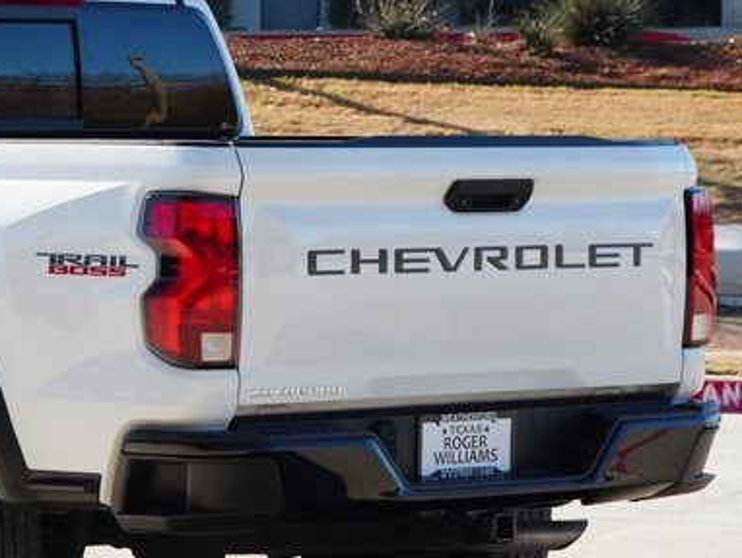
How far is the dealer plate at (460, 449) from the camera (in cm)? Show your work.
Opposite edges: (419, 445), (512, 445)
Real span ≈ 21.9 cm
Span in the image = 512 - 419 = 93 px
Focal length ≈ 4020 px
Distance from the camera = focal length · real span / span in the image = 4020 · 21.9 / 93 = 946.6 cm
